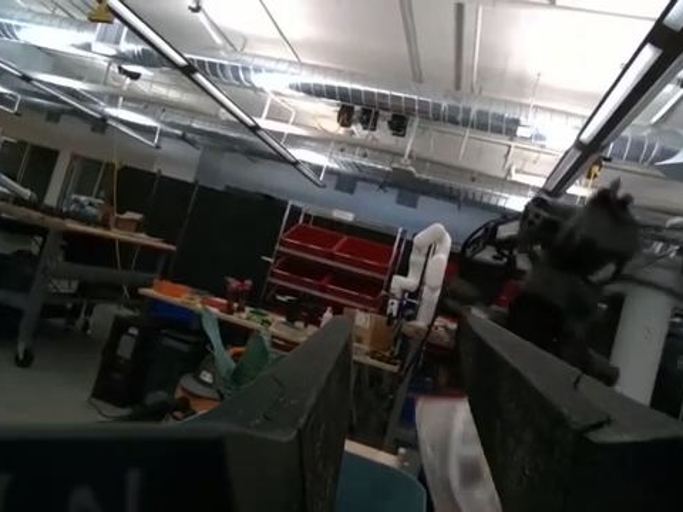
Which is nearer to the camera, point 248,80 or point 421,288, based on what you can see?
point 421,288

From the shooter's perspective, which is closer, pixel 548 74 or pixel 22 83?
pixel 548 74

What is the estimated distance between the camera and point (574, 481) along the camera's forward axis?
0.190ft

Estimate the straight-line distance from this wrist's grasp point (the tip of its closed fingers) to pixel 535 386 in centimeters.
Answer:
4.2

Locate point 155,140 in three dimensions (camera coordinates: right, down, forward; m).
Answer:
(-2.014, -1.264, 5.170)

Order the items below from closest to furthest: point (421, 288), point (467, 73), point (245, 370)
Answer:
point (245, 370), point (421, 288), point (467, 73)

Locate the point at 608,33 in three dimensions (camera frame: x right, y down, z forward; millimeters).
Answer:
(1530, -1277, 2528)

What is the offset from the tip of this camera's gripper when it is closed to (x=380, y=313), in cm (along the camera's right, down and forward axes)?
(23.6, 34.7, 281.1)

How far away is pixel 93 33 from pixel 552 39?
136.25 inches

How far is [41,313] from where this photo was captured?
3.36 m

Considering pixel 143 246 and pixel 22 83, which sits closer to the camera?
pixel 143 246

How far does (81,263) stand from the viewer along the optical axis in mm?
3448

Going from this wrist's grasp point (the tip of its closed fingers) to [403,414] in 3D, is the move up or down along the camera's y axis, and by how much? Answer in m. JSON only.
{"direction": "down", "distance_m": 0.918}

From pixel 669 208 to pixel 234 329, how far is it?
12.293ft

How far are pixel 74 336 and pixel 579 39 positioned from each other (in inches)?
165.10

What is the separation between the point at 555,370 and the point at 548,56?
131.63 inches

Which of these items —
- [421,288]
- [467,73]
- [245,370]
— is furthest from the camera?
[467,73]

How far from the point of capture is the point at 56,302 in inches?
129.73

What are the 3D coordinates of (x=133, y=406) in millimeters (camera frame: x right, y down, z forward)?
(-1174, 851, 2669)

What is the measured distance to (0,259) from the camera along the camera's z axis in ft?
10.83

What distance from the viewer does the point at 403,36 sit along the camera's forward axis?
3082 mm

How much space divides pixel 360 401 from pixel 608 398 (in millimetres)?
2938

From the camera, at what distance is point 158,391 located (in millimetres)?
2656

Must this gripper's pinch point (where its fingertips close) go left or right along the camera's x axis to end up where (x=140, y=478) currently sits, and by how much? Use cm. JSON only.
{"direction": "left", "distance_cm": 3.3}

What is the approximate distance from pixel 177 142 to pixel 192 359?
3.27 meters

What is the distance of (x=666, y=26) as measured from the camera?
1521 millimetres

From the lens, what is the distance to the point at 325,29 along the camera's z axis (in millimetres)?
3269
